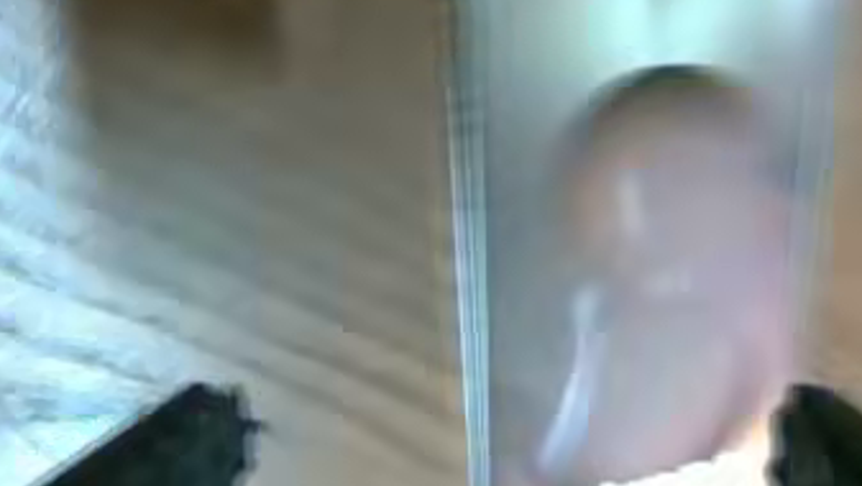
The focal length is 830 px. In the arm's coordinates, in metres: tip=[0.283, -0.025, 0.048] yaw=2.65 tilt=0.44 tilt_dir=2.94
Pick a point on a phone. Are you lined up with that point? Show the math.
Phone: pixel (645, 14)
Where the gripper would land: (367, 228)
Error right in the picture ≈ 0.048 m
Error up in the picture ≈ 0.037 m
Picture right, in the arm's axes = (cos(yaw), sin(yaw)) = (cos(2.65), sin(2.65)) = (-0.882, 0.472)
Picture up, in the arm's axes = (-sin(yaw), cos(yaw)) = (-0.472, -0.882)
Move = error right × picture right + error up × picture up = 0.048 × (-0.882, 0.472) + 0.037 × (-0.472, -0.882) = (-0.060, -0.010) m
Goal = tip + move = (0.283, -0.025) + (-0.060, -0.010) = (0.223, -0.035) m
Length of the move = √((-0.060)² + (-0.010)²) = 0.061 m
Lined up (within 0.02 m)? 0.061 ≥ 0.02, so no
